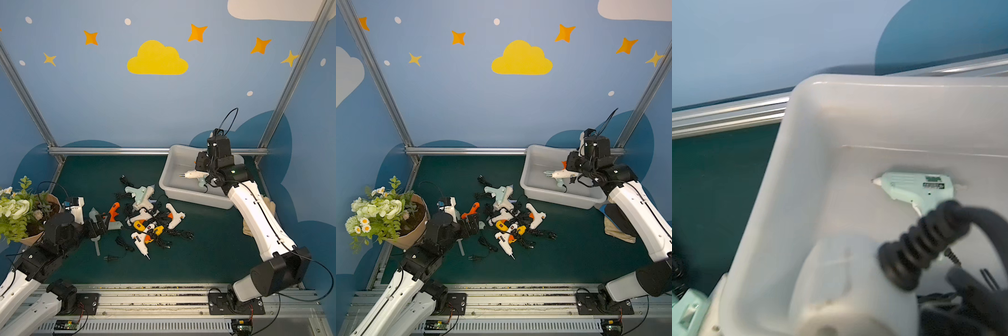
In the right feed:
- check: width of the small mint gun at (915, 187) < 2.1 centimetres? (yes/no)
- no
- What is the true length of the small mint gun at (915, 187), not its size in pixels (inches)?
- 3.6 inches
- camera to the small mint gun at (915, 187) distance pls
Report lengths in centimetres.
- 42.0 centimetres
